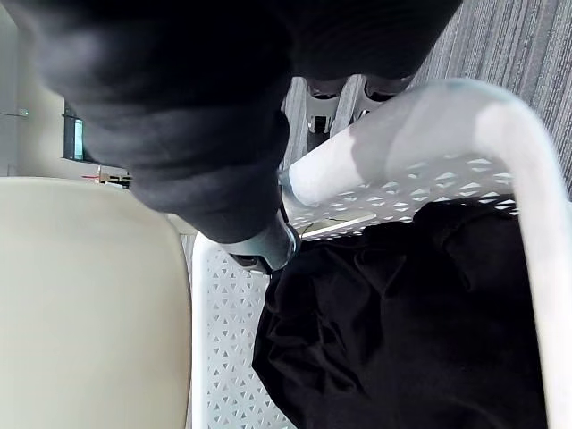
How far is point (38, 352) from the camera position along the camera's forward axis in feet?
0.689

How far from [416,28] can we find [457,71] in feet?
2.215

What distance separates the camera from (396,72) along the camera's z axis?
3.26 inches

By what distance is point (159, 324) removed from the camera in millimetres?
229

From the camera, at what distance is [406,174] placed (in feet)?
0.338

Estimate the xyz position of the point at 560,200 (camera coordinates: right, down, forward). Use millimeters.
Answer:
(71, -6, 66)

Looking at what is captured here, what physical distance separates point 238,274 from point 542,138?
0.618 feet

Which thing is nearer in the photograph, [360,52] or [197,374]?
[360,52]

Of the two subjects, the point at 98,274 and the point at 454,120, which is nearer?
the point at 454,120

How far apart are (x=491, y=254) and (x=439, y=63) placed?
665 mm

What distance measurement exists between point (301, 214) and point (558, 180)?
9.3 cm

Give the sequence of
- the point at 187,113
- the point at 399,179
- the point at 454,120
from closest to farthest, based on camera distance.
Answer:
the point at 187,113 < the point at 454,120 < the point at 399,179

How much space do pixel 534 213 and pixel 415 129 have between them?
0.041 m

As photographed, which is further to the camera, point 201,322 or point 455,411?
point 201,322

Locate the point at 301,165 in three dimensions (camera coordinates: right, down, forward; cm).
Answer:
(1.0, -2.7, 12.4)

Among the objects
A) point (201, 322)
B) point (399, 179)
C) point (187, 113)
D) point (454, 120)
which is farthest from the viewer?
point (201, 322)

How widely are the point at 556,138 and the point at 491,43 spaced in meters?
0.230

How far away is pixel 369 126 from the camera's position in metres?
0.100

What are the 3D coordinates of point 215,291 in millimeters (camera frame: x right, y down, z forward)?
(-49, 52, 205)

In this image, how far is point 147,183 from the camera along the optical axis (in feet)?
0.211

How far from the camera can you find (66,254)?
7.88 inches

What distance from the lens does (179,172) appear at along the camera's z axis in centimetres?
6.1

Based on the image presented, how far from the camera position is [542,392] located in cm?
9.0
